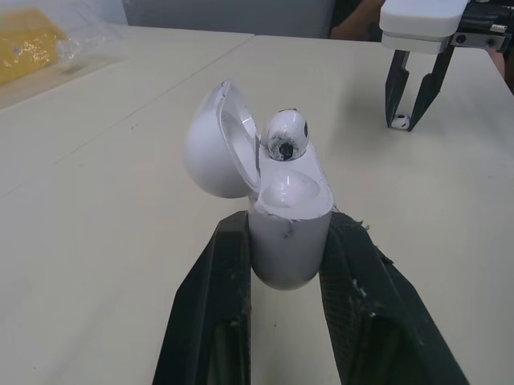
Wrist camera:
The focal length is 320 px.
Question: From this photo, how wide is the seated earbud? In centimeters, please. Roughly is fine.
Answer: 1 cm

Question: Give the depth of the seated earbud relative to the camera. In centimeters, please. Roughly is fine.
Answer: 8 cm

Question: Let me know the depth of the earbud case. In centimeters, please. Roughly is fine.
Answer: 7 cm

